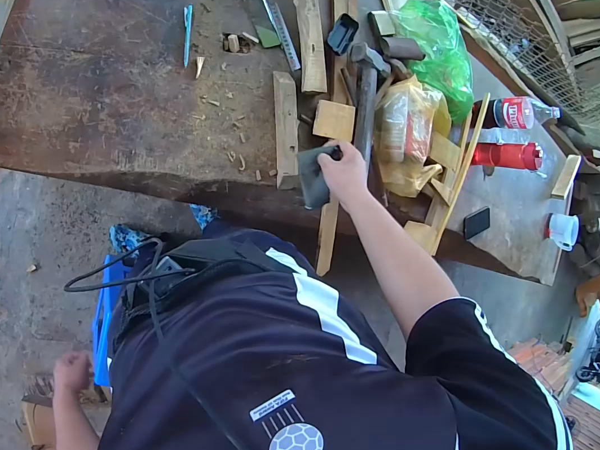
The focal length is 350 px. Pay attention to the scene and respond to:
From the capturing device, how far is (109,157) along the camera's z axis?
559 mm

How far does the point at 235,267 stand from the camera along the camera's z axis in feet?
1.39

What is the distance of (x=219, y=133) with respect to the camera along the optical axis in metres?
0.65

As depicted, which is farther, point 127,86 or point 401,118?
point 401,118

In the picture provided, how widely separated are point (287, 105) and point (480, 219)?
32.37 inches

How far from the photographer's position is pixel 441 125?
2.840 ft

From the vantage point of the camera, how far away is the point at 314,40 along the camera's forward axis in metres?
0.66

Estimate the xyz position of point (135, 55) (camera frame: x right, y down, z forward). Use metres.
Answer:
(-0.294, -0.328, 0.546)

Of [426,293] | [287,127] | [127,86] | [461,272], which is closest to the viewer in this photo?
[426,293]

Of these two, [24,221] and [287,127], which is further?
[24,221]

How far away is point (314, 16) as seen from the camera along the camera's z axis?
651 mm

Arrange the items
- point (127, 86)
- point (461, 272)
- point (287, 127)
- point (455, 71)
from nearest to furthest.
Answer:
point (127, 86) → point (287, 127) → point (455, 71) → point (461, 272)

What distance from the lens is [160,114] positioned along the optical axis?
1.948 feet

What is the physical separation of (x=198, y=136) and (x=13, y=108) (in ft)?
1.23

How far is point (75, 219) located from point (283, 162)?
0.96 m

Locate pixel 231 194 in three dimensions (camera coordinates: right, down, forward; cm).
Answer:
(-14.5, -6.5, 72.6)

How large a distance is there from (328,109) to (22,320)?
1.45m

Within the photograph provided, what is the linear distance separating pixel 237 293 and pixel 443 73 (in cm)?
80.3

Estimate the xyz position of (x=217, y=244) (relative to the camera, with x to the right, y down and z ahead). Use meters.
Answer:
(-0.115, 0.028, 0.474)

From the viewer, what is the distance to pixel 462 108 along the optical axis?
0.87 meters

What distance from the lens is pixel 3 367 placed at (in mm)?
1048

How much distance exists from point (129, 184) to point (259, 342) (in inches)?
17.69

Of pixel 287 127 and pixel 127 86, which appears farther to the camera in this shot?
pixel 287 127
